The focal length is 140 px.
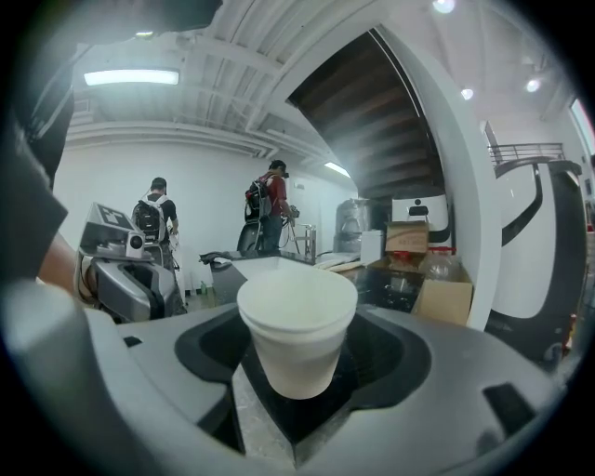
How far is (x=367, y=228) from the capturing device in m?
1.454

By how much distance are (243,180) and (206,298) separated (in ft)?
6.867

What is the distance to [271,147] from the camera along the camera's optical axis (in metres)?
2.249

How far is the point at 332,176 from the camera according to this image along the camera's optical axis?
3911 millimetres

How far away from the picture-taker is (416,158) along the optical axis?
1.373 m

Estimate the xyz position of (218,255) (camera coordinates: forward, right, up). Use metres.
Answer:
(0.571, -0.351, -0.083)

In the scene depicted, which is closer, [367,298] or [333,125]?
[367,298]

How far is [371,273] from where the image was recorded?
0.401 meters

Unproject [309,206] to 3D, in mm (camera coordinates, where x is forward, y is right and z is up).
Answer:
(3376, 279, 718)

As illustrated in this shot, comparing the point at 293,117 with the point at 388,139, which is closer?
the point at 388,139

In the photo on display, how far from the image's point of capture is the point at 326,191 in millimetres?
3761

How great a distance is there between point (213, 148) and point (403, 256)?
3.076 meters

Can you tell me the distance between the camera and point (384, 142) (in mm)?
1454

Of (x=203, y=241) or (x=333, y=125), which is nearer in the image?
(x=333, y=125)

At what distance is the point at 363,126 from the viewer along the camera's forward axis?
1.421 metres

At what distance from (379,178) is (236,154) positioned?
2544 mm

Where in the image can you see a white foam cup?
(298, 328)

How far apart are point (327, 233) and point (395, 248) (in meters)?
2.843
